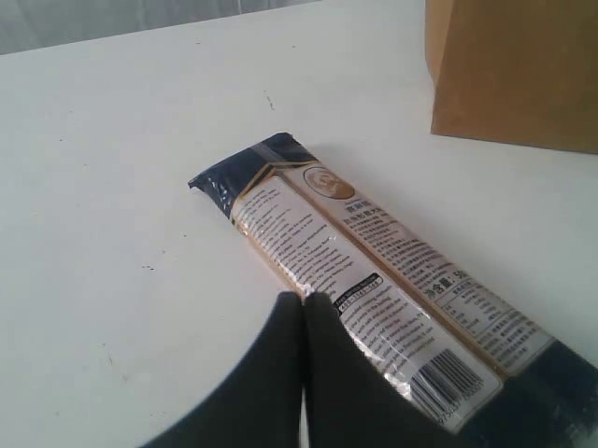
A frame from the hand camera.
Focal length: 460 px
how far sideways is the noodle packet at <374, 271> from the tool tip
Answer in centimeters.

Right: 4.3 centimeters.

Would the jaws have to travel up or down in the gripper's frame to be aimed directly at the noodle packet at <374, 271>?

Down.

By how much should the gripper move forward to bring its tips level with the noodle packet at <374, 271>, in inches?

5.4 inches.

